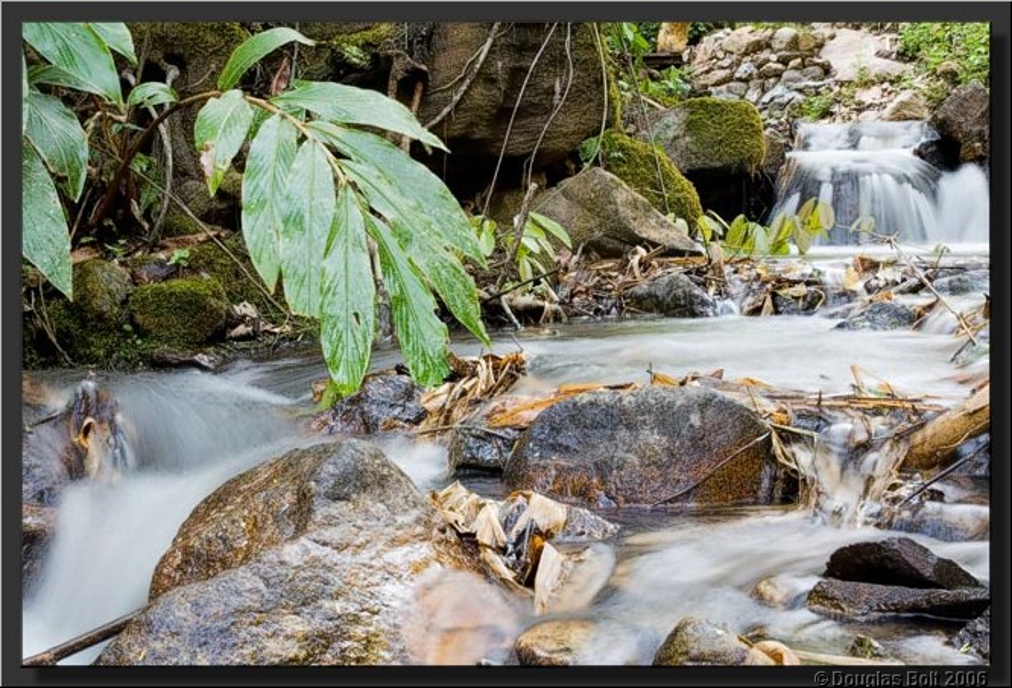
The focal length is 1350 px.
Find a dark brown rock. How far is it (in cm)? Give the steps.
Pixel: (645, 448)
Edges: (514, 451), (766, 448)
Size in pixels = sqrt((766 - 514)^2 + (451 - 448)^2) = 252 px
Real size ≈ 55.9 cm
Depth = focal length * real size / size in pixels = 1350 * 55.9 / 252 = 299.5 cm
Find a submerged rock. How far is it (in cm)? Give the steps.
Pixel: (294, 568)
Edges: (96, 662), (433, 511)
Size in pixels = sqrt((433 - 96)^2 + (662 - 511)^2) = 369 px
Real size ≈ 70.9 cm
Depth = focal length * real size / size in pixels = 1350 * 70.9 / 369 = 259.4 cm
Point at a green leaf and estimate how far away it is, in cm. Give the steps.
Pixel: (347, 296)
Edges: (347, 186), (347, 394)
Size in pixels = 394 - 186 = 208 px
Real size ≈ 29.4 cm
Depth = focal length * real size / size in pixels = 1350 * 29.4 / 208 = 190.8 cm
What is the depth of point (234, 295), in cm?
418.5
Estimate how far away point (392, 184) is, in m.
1.99
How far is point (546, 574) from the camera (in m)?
2.65
